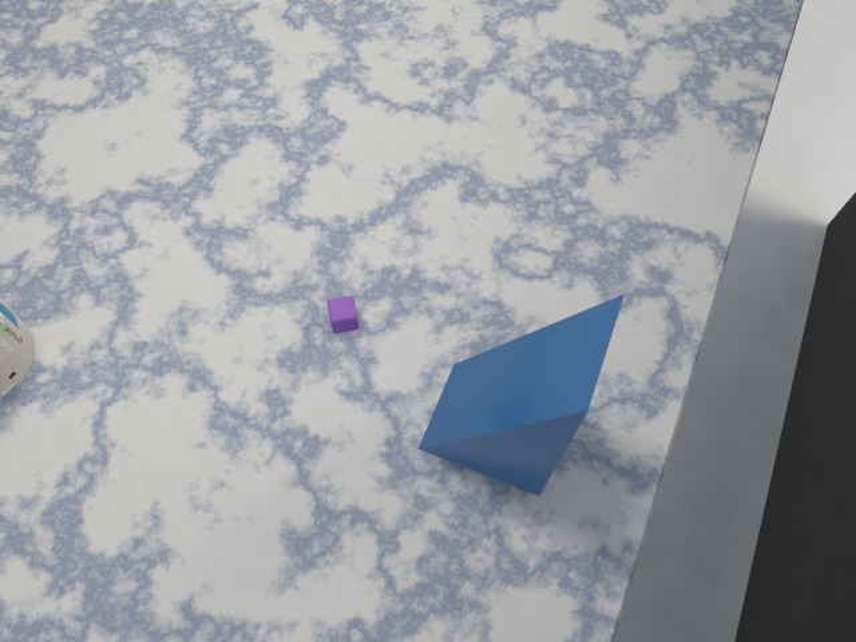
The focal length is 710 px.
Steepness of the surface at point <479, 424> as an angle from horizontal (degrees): 61
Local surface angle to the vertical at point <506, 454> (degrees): 0
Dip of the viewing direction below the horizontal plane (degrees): 62
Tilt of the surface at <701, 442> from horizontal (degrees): 0
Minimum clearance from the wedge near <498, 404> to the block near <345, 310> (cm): 6.6
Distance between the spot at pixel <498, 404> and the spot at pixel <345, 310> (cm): 13.3
